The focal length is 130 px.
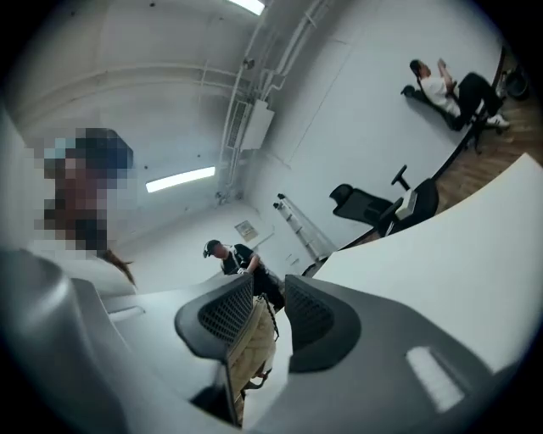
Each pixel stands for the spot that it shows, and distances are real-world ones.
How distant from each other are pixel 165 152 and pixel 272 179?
7.022ft

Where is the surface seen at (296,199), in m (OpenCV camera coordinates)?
(0.551, -0.270, 2.601)

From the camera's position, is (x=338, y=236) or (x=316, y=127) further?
(x=338, y=236)

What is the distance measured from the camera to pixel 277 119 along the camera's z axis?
7.095 feet

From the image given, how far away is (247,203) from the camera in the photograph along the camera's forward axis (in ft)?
12.203

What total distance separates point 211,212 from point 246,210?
937mm

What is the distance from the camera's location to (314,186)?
2233 mm

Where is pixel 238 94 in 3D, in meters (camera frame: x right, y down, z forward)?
(-0.500, -1.919, 1.617)

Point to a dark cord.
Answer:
[270,315]

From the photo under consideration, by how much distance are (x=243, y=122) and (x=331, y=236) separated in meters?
2.577

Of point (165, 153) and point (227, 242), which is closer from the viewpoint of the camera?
point (165, 153)

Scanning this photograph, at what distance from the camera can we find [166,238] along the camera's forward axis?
2.362 m

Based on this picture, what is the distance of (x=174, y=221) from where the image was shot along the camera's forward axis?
8.654 ft

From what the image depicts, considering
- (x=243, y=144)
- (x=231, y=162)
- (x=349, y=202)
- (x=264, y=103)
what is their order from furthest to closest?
(x=231, y=162), (x=243, y=144), (x=264, y=103), (x=349, y=202)

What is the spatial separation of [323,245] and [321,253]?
205mm

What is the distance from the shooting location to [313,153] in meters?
2.011

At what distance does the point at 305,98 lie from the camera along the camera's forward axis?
1675 millimetres

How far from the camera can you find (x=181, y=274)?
2110mm
